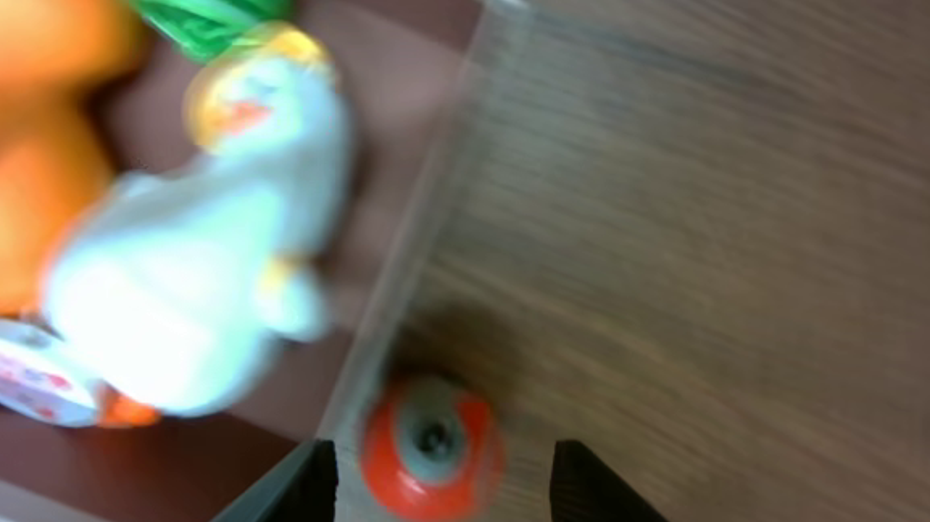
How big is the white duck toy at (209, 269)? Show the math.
Actual size ≈ 12.0 cm
Opposite edges: (115, 387), (343, 102)
Size in pixels = sqrt((343 - 115)^2 + (387 - 102)^2) = 365 px
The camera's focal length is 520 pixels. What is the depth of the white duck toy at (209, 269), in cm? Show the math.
Depth = focal length * actual size / size in pixels = 520 * 12.0 / 365 = 17.1 cm
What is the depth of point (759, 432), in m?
0.241
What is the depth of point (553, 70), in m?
0.208
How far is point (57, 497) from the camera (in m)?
0.169
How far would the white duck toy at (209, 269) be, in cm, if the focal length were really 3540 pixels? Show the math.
Depth = focal length * actual size / size in pixels = 3540 * 12.0 / 365 = 116.4 cm
